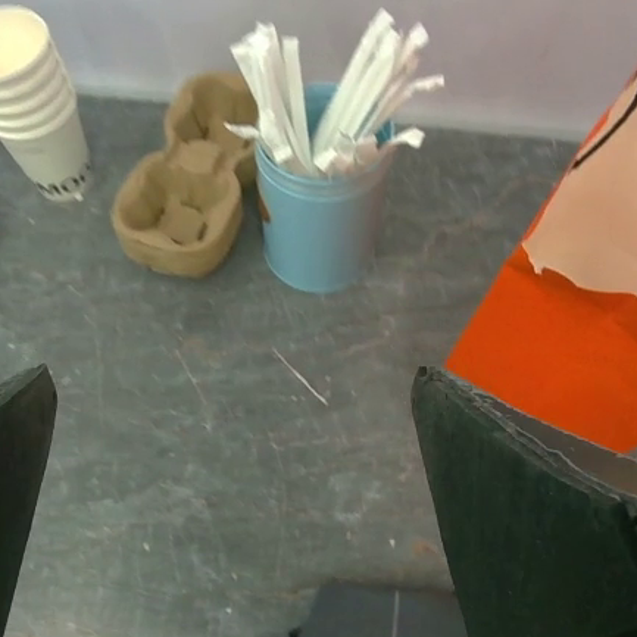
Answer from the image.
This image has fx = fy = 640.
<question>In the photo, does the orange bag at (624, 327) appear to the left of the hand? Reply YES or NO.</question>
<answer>NO</answer>
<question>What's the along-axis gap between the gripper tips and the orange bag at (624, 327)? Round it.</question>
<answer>Close to 10 centimeters.</answer>
